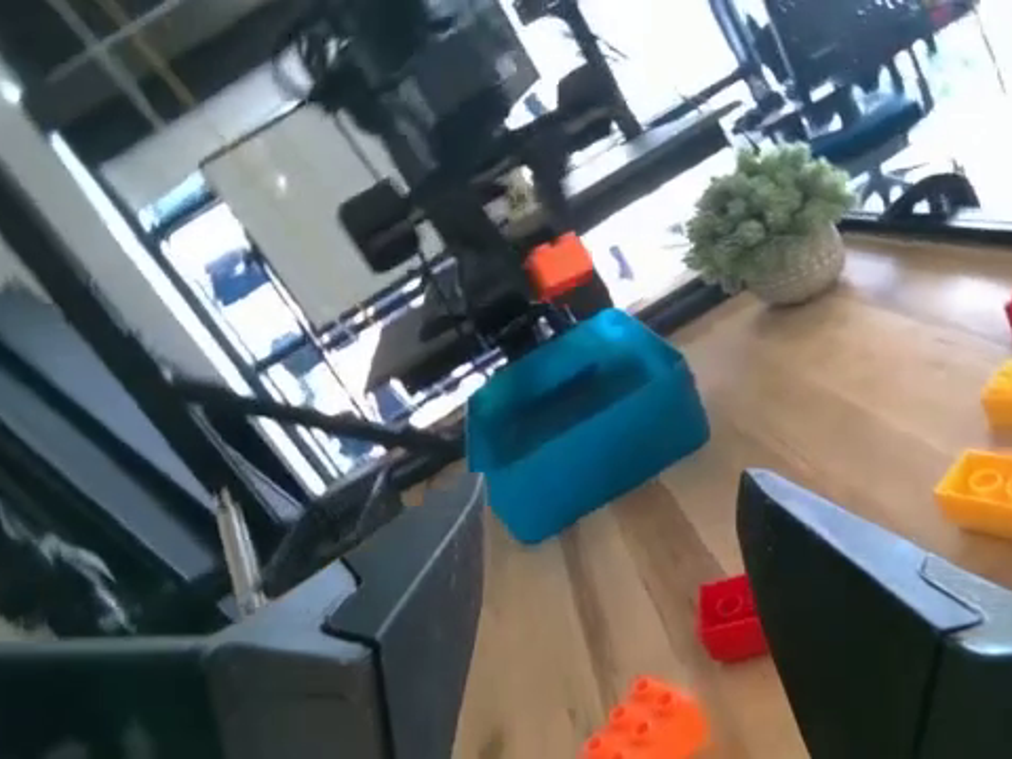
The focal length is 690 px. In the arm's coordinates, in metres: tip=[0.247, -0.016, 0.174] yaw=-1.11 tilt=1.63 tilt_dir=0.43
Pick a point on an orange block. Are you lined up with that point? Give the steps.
Orange block: at (656, 724)
Spot straight below the gripper: below the picture
Offset right in the picture ≈ -0.060 m
Offset up in the picture ≈ 0.134 m
Picture right, in the arm's axes = (cos(yaw), sin(yaw)) = (cos(-1.11), sin(-1.11)) = (0.445, -0.896)
Picture up, in the arm's axes = (-sin(yaw), cos(yaw)) = (0.896, 0.445)
Move = offset right × picture right + offset up × picture up = -0.060 × (0.445, -0.896) + 0.134 × (0.896, 0.445) = (0.093, 0.113) m
Target = tip + move = (0.247, -0.016) + (0.093, 0.113) = (0.340, 0.097) m
Length of the move = √(0.093² + 0.113²) = 0.146 m
Lined up (within 0.02 m)? 0.146 ≥ 0.02, so no
